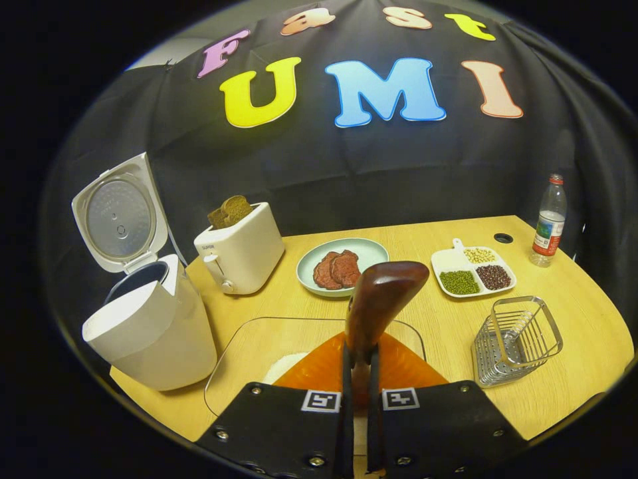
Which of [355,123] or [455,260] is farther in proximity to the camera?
[355,123]

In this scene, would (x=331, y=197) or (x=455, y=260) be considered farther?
(x=331, y=197)

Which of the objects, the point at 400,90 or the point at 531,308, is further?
the point at 400,90

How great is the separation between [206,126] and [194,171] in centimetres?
21.6

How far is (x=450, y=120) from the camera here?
1.510ft

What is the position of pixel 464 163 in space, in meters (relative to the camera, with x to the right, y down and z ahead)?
(0.440, -0.276, 0.510)

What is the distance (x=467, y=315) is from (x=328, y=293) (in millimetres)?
250

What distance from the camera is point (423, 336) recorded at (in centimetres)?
25.6

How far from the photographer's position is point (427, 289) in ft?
1.134

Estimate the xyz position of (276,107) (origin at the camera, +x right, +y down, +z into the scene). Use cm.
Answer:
(-16.9, -49.9, 58.3)

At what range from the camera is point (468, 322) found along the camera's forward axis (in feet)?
0.807

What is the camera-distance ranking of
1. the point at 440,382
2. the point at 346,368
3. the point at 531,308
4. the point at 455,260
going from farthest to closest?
the point at 455,260 → the point at 531,308 → the point at 346,368 → the point at 440,382

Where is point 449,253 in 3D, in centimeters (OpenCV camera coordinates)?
(29.5, 3.5, 41.8)

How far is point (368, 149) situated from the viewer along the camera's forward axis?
588mm

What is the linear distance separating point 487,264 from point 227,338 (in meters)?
0.551

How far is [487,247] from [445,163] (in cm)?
32.1

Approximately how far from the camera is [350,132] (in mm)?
577

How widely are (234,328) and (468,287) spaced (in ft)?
1.490

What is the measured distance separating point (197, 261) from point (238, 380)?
2.064ft

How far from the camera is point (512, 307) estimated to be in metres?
0.226

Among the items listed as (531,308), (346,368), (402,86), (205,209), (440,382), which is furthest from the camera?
(205,209)

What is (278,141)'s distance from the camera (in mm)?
644

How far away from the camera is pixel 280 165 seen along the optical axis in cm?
68.7
